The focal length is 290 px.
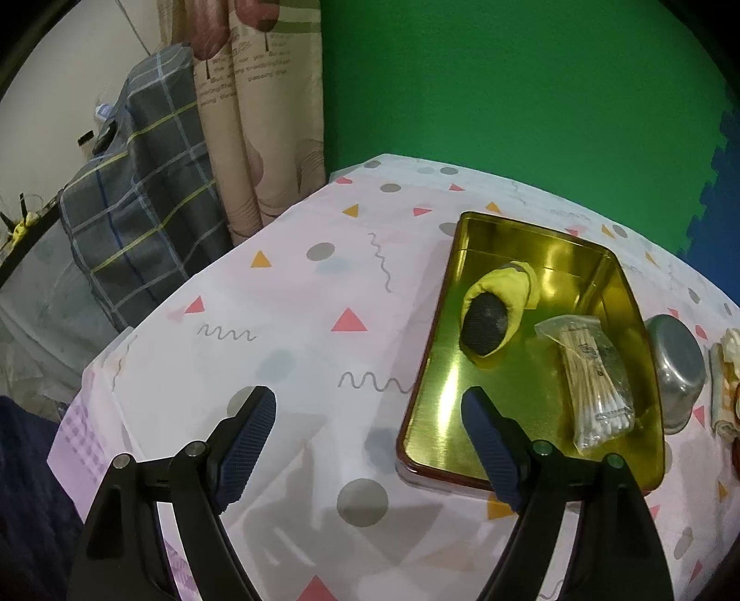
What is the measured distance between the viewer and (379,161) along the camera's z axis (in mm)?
477

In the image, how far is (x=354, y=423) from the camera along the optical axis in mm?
178

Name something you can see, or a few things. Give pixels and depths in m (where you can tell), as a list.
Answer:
- gold tin tray (444, 407): 0.180 m
- upturned metal bowl (678, 370)
- curtain (259, 139): 0.346 m

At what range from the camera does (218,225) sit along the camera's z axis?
2.057 ft

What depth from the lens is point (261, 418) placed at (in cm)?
9.8

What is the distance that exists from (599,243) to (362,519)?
417 mm

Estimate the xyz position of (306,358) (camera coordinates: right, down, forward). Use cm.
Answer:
(-4.7, 3.4, 21.3)

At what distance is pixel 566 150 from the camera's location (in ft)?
1.034

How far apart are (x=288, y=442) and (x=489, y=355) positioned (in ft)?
0.520

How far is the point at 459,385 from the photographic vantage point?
18.9cm

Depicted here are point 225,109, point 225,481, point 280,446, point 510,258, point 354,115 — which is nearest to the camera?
point 225,481

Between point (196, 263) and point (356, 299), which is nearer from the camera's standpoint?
point (356, 299)

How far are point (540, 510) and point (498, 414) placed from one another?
0.146ft

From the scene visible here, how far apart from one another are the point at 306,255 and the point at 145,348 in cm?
20.3

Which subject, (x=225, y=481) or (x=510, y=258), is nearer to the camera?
(x=225, y=481)

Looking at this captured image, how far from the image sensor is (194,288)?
281mm

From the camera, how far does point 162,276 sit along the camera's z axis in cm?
52.0

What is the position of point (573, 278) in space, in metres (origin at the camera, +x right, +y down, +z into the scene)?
(0.220, -0.038, 0.248)
